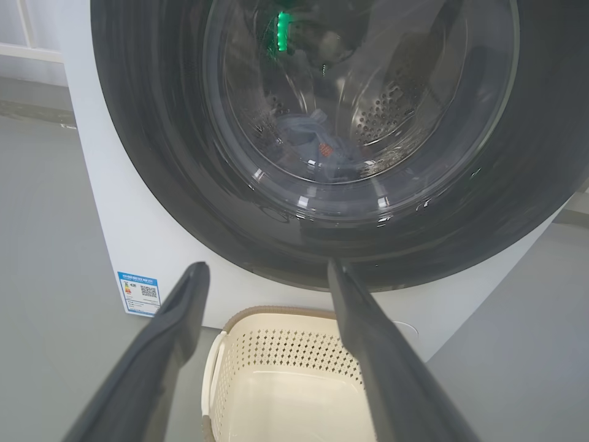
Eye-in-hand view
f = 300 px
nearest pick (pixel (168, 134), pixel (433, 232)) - pixel (168, 134)
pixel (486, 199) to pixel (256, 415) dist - 17.7 in
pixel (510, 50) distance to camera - 10.6 in
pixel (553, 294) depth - 32.0 in
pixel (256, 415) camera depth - 18.8 in
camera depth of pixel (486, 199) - 12.4 in
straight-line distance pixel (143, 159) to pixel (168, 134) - 1.5 in
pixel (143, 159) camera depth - 11.9 in
